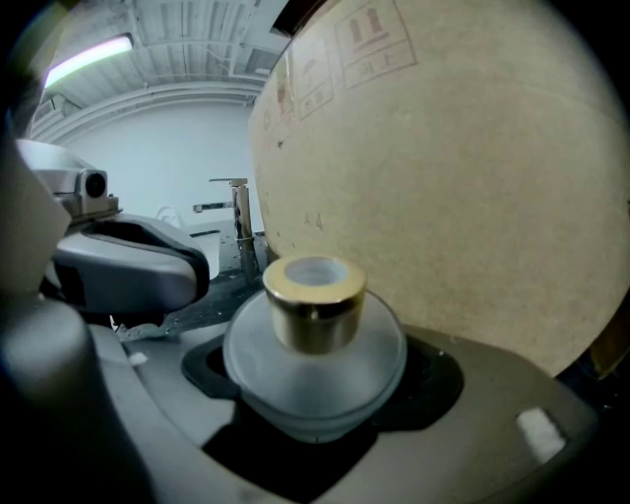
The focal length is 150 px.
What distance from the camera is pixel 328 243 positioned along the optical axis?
150mm

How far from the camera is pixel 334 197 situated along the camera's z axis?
4.70 inches

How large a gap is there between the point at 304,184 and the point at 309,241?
0.07 m

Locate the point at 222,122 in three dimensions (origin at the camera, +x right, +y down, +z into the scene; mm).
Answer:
(-1397, -1886, 1584)

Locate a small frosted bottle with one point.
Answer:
(312, 366)

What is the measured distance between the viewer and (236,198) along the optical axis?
354mm

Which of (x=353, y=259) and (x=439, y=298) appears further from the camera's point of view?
(x=353, y=259)

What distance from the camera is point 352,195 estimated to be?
0.10m

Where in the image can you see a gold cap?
(315,299)

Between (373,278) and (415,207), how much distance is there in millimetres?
63

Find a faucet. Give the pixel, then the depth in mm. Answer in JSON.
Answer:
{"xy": [239, 220], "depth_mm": 376}

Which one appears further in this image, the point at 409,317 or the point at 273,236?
the point at 273,236

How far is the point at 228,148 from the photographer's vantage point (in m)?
1.78

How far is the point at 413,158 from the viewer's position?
0.202ft

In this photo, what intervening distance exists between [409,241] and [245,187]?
403mm

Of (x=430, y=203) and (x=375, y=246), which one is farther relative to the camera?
(x=375, y=246)

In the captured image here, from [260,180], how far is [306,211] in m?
0.18

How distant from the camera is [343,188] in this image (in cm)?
10.8

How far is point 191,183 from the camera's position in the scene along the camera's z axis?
5.412ft

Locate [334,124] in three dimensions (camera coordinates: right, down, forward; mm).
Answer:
(12, -92, 90)
